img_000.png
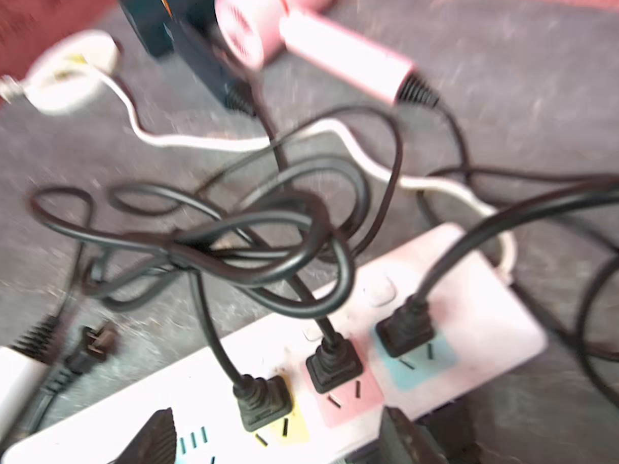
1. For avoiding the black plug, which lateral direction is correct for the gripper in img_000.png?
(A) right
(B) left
(B) left
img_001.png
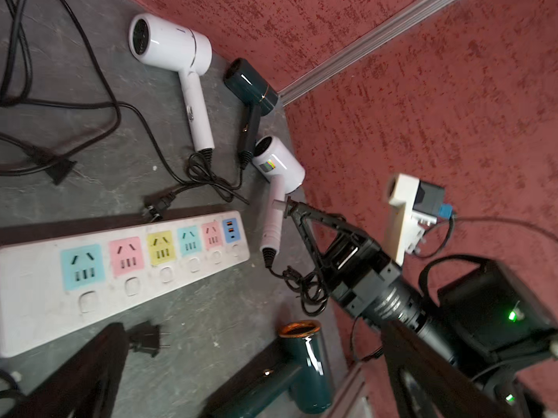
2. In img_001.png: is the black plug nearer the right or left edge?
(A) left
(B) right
(A) left
